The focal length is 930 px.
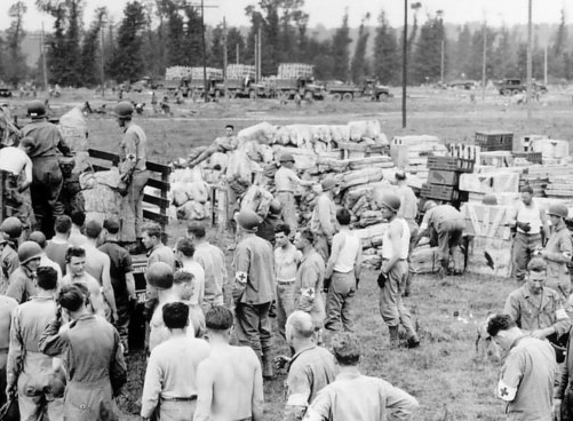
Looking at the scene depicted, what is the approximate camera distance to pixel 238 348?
21.4 feet

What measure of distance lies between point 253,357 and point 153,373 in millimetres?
904

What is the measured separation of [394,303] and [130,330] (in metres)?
3.33

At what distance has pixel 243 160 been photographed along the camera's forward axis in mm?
21093

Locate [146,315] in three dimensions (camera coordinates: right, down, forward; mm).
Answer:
(-1594, 1197, 10652)

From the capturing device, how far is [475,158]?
69.9ft

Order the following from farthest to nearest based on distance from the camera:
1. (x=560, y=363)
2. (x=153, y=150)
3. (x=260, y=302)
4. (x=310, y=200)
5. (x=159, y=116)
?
1. (x=159, y=116)
2. (x=153, y=150)
3. (x=310, y=200)
4. (x=260, y=302)
5. (x=560, y=363)

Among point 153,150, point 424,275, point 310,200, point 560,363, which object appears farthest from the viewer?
point 153,150

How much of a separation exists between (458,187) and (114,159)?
8907mm

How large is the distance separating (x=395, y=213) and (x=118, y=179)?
3660mm

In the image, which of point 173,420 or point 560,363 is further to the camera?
point 560,363

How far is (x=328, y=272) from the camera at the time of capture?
37.0 ft

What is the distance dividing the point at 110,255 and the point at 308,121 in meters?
37.1

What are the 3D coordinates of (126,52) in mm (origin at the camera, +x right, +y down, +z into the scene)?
(-13177, -13026, 77149)

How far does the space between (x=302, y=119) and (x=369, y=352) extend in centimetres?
3736

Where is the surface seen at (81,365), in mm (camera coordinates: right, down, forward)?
(-1548, 1173, 7046)

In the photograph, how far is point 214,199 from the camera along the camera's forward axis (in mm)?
21987

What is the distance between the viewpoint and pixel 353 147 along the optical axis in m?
24.5

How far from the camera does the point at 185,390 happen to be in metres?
6.94

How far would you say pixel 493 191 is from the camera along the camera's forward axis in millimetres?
18566

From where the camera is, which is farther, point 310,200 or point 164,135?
point 164,135

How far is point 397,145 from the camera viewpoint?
80.9 ft

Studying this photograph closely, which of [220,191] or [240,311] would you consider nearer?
[240,311]
